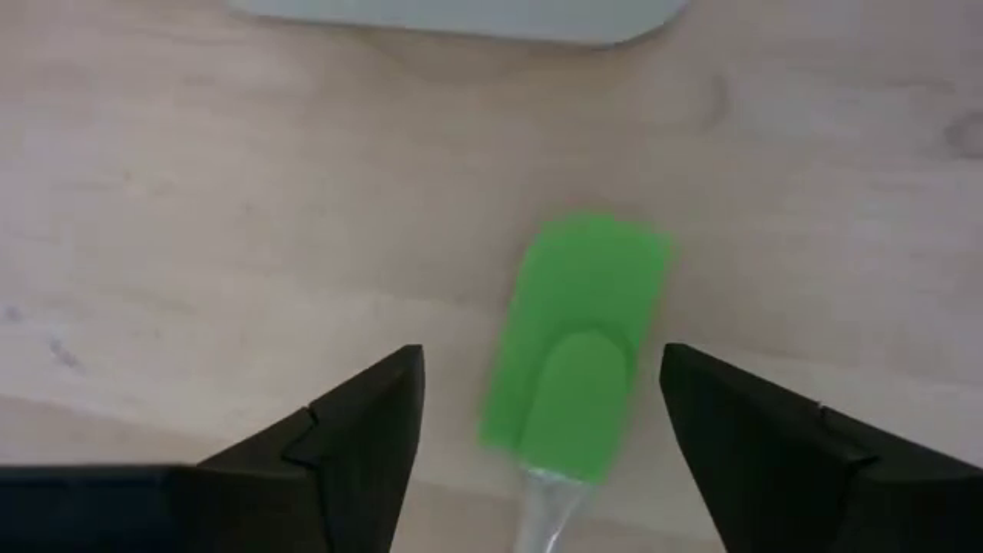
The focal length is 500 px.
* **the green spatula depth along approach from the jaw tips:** 1 cm
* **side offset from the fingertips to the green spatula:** right: 1 cm
